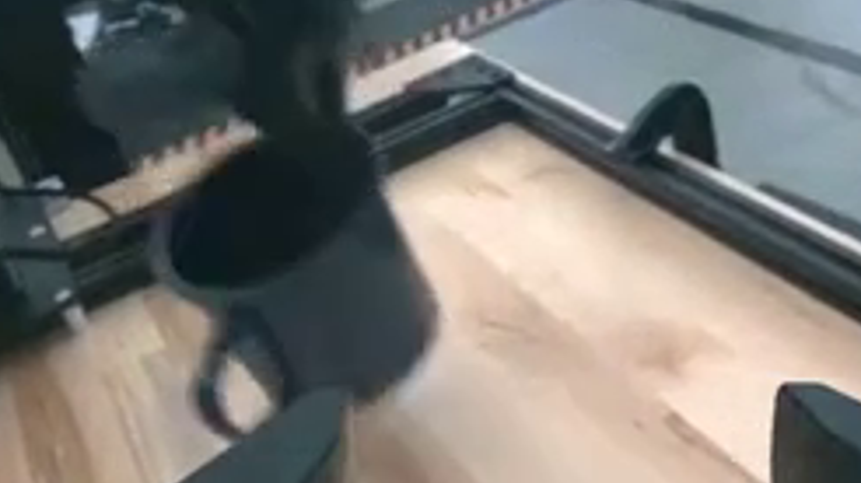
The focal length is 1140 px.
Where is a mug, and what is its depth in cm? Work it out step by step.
Location: (285, 299)
Opposite edges: (201, 304), (405, 242)
Apparent size = sqrt((405 - 201)**2 + (304 - 242)**2) = 213 px
True size ~ 8.7 cm
Distance from the camera = focal length * true size / apparent size = 1140 * 8.7 / 213 = 46.6 cm
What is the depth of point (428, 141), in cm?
77.1
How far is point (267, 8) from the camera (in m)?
0.431
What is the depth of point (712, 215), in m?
0.601
